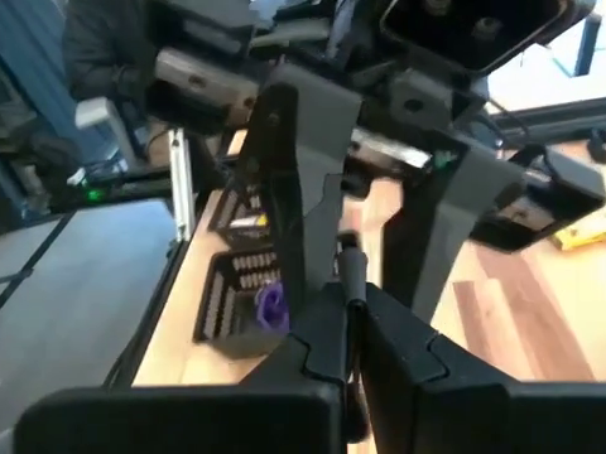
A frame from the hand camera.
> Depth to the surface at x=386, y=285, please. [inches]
6 in
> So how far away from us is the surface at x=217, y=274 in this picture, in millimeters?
428 mm
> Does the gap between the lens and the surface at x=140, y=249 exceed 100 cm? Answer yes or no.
yes
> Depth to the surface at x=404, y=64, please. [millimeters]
149 mm
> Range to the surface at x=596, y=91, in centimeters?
59 cm
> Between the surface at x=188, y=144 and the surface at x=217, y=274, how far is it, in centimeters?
24 cm
